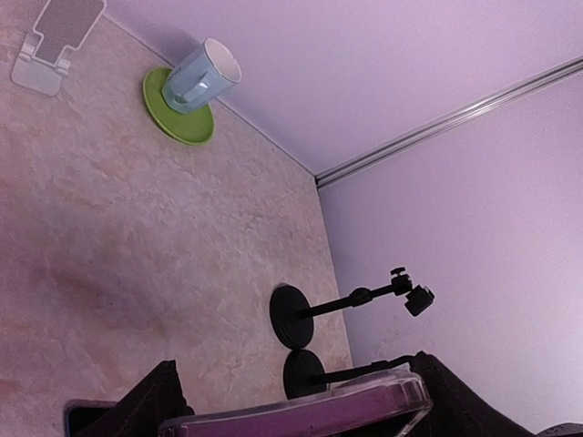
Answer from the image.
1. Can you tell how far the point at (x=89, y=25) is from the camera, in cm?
25.7 cm
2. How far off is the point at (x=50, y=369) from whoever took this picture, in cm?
19.6 cm
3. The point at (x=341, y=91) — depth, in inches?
26.5 in
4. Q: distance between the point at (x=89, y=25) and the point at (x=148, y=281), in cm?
29.7 cm
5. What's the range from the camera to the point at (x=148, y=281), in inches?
12.9 in
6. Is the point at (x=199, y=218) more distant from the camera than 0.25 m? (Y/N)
Y
